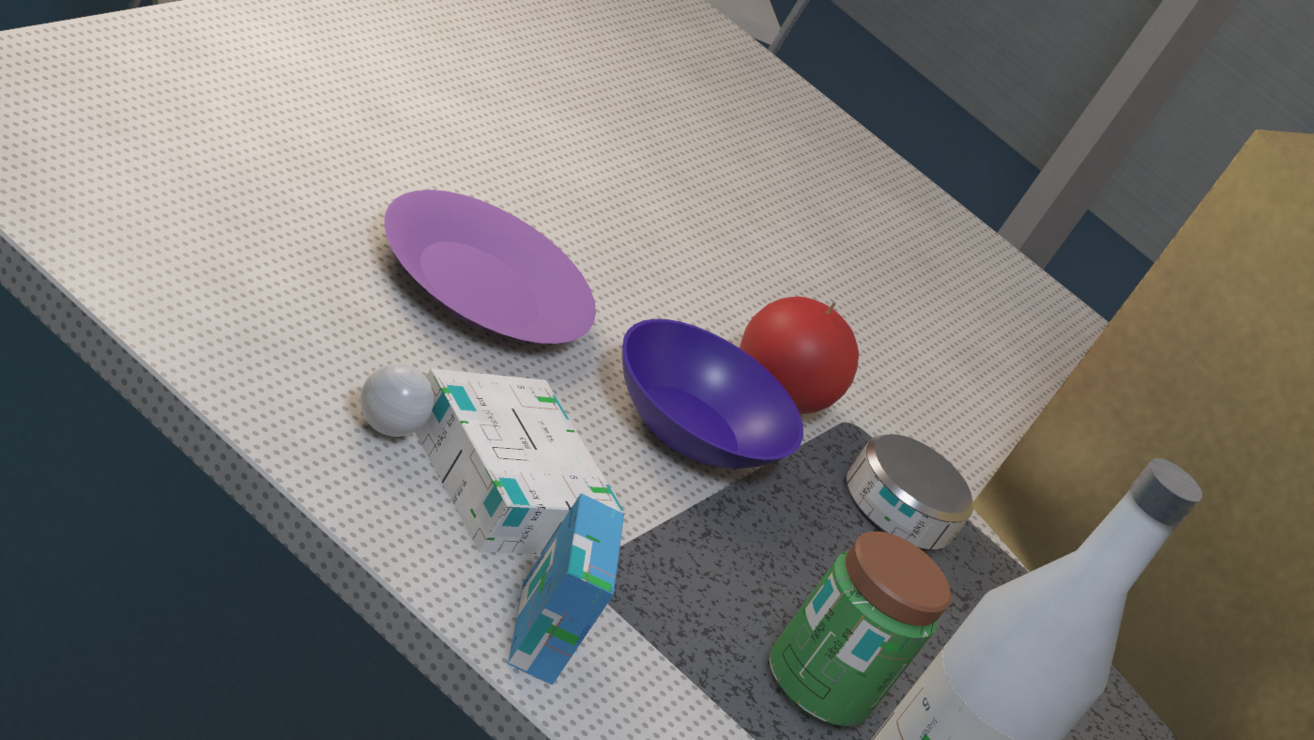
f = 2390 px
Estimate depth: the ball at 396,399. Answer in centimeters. The ball at 396,399 sits about 137 centimeters away.
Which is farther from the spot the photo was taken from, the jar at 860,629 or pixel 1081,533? That's pixel 1081,533.
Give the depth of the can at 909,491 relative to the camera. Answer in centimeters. Looks like 159 centimeters.
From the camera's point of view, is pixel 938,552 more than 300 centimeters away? No.
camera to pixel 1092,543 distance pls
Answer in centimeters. That's 117 centimeters.
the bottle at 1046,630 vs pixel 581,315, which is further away It would be pixel 581,315.
